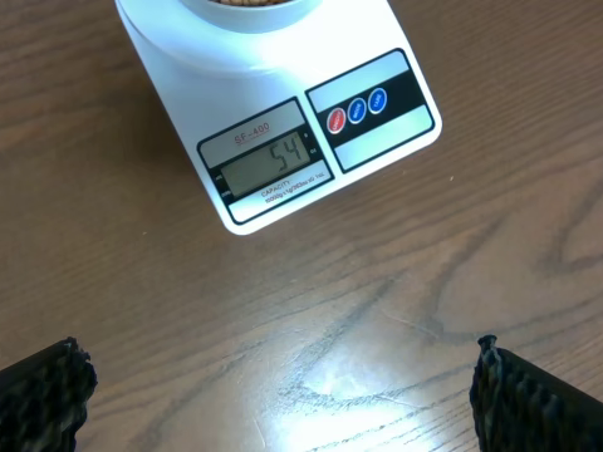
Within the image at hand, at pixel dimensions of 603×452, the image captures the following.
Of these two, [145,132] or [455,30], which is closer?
[145,132]

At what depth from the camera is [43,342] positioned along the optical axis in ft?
0.806

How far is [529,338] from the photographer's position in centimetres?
27.4

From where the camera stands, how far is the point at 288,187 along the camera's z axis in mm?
249

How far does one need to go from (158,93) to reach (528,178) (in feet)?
0.806

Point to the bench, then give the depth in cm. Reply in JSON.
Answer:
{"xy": [8, 188], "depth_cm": 24.9}

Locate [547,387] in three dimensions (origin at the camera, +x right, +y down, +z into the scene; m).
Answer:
(0.045, 0.030, 0.076)

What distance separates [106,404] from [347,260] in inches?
6.93

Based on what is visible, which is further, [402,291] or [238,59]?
[402,291]

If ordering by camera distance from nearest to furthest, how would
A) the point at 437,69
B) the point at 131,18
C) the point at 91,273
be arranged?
the point at 131,18
the point at 91,273
the point at 437,69

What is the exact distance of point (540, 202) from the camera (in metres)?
0.280

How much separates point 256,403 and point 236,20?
221 mm

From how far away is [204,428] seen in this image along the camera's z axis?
0.252 m

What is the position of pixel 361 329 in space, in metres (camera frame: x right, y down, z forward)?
(0.038, 0.067, 0.264)

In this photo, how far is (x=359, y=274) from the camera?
10.48 inches

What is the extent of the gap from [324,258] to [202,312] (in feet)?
0.278

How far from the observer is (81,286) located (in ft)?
0.819

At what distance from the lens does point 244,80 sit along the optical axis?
0.796 feet
